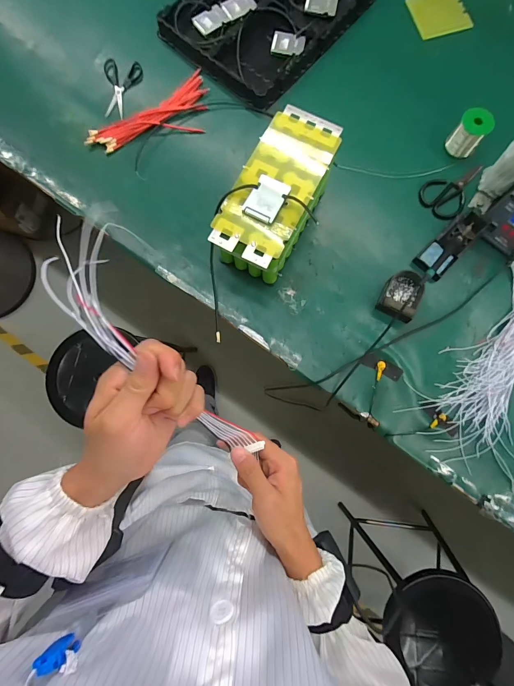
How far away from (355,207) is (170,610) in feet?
2.51

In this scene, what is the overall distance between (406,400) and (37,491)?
624 mm

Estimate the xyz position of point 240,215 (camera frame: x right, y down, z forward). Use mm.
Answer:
(-29, -228, 558)

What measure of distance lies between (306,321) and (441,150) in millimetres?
567

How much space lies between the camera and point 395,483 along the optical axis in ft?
4.00

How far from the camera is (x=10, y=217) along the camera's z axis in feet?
3.93

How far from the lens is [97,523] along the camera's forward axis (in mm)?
269

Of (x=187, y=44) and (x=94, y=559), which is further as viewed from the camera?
(x=187, y=44)

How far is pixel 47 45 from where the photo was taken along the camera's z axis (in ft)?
2.63

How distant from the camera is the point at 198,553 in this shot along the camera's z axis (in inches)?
11.63

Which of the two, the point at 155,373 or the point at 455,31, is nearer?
the point at 155,373

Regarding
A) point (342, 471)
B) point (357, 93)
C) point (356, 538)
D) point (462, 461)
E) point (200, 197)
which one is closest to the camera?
point (462, 461)

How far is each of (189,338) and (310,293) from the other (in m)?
0.78

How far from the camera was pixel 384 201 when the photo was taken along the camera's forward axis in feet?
2.39

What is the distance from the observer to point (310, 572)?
30.8 centimetres

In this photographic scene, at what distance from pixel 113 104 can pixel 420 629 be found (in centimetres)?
161.4

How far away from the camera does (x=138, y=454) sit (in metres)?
0.24

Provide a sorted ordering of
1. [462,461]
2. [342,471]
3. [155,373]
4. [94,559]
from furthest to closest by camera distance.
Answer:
1. [342,471]
2. [462,461]
3. [94,559]
4. [155,373]

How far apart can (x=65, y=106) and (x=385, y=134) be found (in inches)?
31.15

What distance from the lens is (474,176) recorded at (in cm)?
73.5

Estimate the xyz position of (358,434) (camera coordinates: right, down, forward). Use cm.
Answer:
(40.4, 36.6, 124.9)

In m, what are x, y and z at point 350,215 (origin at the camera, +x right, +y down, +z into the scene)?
(0.216, -0.293, 0.721)

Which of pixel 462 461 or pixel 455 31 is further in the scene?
pixel 455 31
